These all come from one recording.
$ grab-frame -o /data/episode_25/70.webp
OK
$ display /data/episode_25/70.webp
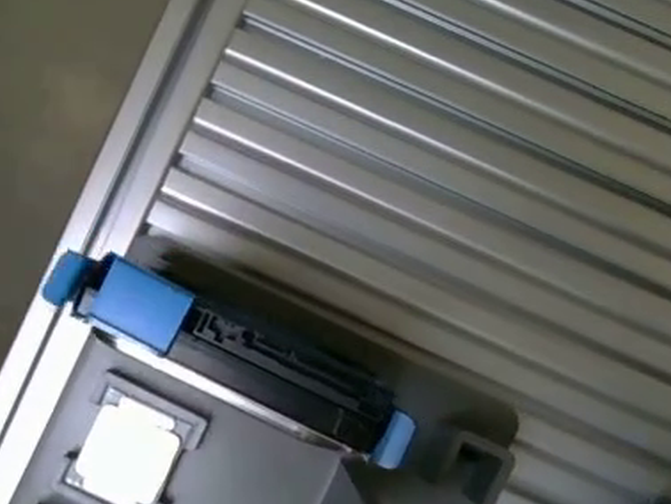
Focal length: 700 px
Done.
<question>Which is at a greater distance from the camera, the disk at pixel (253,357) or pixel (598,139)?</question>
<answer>pixel (598,139)</answer>
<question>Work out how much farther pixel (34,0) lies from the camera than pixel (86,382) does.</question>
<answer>around 89.4 cm</answer>
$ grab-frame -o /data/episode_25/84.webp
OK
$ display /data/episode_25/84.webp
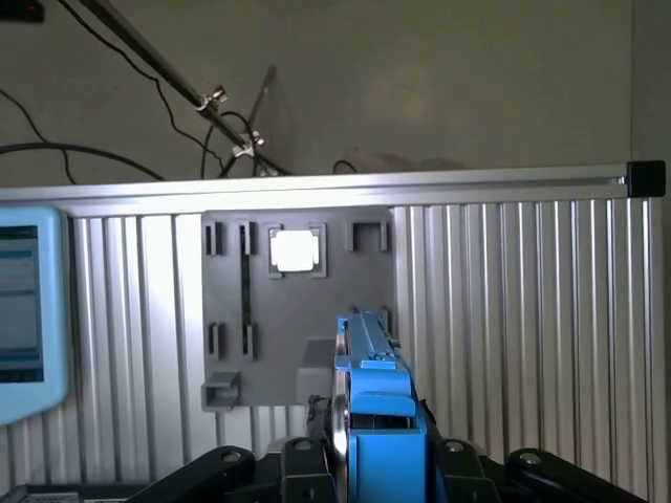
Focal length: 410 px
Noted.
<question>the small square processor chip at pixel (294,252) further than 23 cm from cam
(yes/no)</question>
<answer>yes</answer>
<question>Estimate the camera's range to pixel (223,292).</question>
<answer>around 45.0 cm</answer>
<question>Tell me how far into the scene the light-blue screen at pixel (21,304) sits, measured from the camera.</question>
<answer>around 42.7 cm</answer>
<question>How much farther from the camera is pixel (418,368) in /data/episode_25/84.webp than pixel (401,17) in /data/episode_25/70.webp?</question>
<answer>7.5 cm</answer>
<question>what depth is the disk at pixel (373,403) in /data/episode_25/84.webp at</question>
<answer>around 10.5 cm</answer>
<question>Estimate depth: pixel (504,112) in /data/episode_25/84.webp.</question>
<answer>around 129.8 cm</answer>
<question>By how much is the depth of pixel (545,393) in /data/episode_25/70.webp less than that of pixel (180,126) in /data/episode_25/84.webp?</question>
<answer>94.0 cm</answer>
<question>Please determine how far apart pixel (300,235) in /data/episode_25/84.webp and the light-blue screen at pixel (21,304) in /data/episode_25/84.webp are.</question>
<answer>around 30.1 cm</answer>
